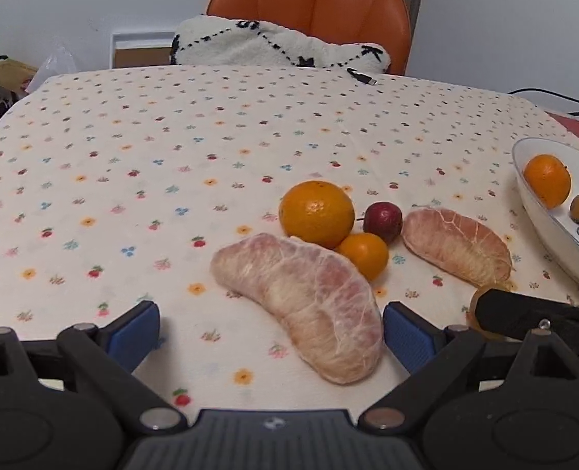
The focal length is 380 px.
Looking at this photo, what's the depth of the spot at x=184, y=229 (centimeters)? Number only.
20.4
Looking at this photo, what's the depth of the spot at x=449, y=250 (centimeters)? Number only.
20.1
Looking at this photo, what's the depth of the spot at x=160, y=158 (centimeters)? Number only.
25.4
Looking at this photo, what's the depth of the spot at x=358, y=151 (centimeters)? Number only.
29.5
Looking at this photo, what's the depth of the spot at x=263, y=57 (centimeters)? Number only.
73.1
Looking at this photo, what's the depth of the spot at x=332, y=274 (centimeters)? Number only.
16.6
